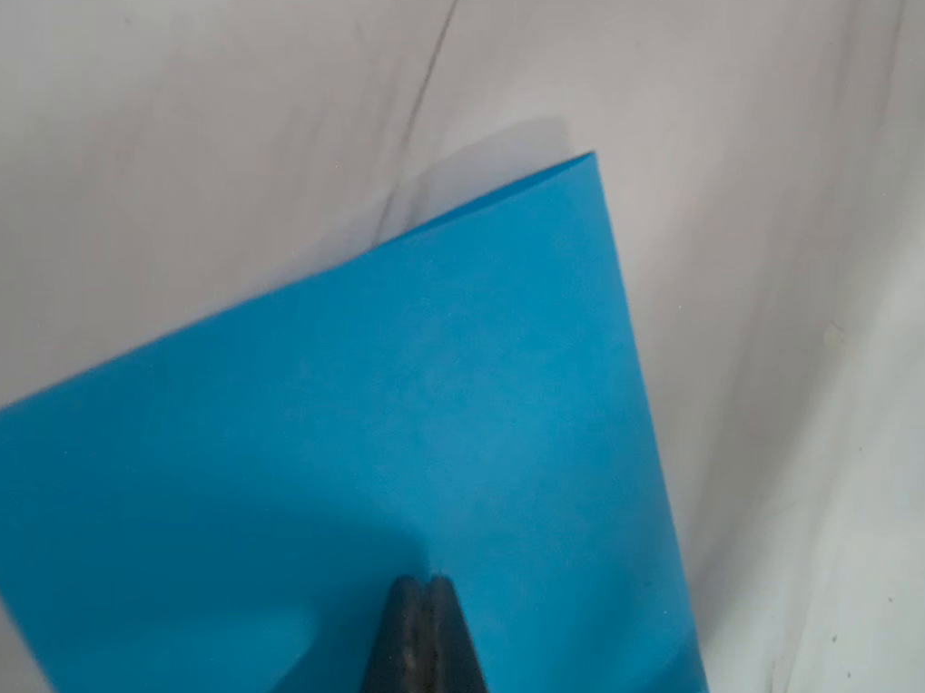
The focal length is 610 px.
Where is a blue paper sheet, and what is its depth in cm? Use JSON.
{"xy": [397, 417], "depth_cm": 9.4}
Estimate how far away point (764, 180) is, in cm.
13.8
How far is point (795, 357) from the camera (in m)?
0.150
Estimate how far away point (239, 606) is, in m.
0.084
